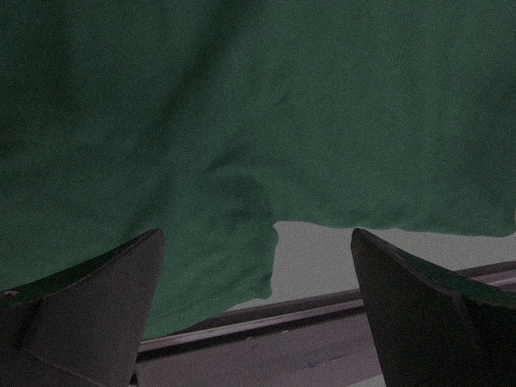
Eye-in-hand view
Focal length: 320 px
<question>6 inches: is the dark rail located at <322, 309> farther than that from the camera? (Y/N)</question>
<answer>Y</answer>
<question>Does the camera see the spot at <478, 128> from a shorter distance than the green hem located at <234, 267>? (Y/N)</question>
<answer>N</answer>
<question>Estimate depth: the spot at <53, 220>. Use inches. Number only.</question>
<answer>7.1</answer>
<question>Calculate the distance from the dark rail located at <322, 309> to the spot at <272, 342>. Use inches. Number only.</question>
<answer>2.4</answer>
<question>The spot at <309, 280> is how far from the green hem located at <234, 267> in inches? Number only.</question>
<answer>3.3</answer>
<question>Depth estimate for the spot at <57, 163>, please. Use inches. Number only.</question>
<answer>6.7</answer>
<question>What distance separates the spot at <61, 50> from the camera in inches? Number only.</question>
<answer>6.0</answer>
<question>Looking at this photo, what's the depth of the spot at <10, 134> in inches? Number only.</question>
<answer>6.2</answer>
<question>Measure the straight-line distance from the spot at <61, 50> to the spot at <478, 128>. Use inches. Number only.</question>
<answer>13.8</answer>
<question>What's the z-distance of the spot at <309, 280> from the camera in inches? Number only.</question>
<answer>11.8</answer>
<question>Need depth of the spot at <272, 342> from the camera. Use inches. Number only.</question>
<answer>12.4</answer>
